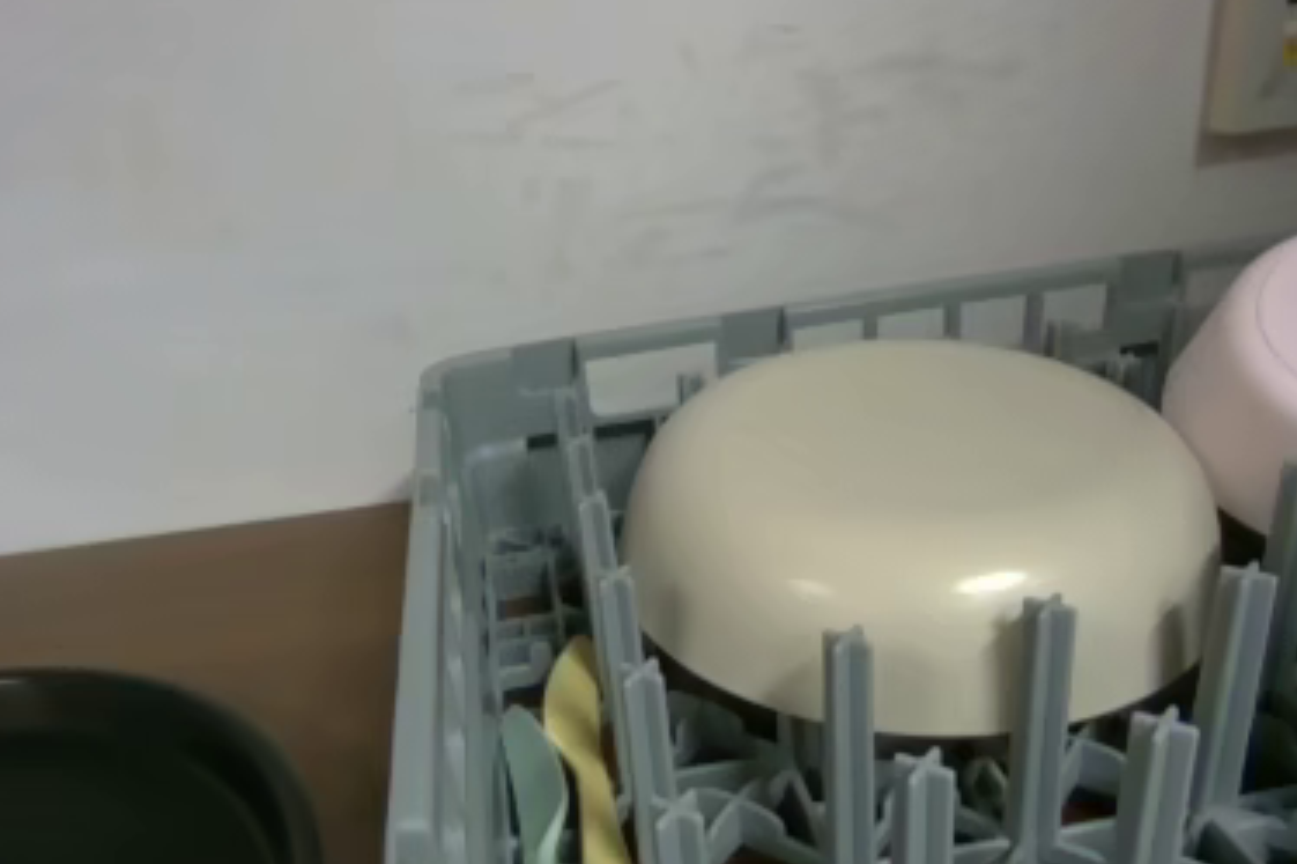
How wide must the gripper open to fit around the cream bowl located at column 889, row 487?
Options: 9 cm | 18 cm
18 cm

Need depth of the cream bowl located at column 889, row 487 from the camera.
Options: 34 cm | 18 cm
34 cm

